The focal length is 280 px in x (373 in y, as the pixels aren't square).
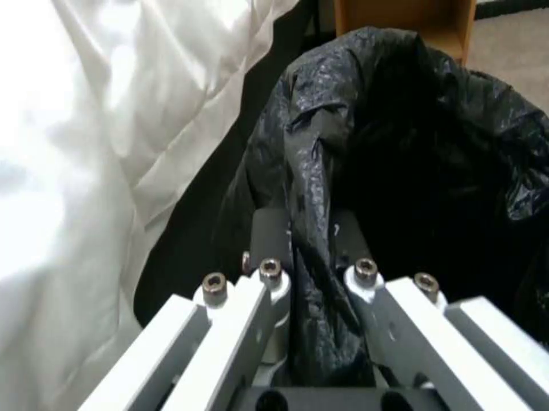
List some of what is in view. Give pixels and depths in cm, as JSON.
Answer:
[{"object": "trash bin", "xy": [435, 148], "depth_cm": 17.4}]

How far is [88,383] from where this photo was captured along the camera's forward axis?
0.147 metres

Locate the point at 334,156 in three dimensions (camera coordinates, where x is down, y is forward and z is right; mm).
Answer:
(-15, 113, 25)

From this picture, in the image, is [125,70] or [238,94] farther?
[238,94]

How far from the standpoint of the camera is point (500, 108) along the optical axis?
159 millimetres

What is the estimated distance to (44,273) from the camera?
0.369ft

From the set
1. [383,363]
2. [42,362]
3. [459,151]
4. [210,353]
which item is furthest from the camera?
[459,151]

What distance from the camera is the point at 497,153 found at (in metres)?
0.163

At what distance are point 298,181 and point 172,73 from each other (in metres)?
0.164

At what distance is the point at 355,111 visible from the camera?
0.122m

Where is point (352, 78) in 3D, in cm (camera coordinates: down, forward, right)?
(-4.1, 12.0, 3.4)

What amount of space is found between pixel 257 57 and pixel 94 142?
0.299 metres

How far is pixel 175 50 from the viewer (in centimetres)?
22.2

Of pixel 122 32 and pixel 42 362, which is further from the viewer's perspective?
pixel 122 32

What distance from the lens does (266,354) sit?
97 millimetres

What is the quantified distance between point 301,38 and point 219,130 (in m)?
0.667

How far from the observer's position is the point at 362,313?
9.3cm

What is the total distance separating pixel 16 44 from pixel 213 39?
0.584ft
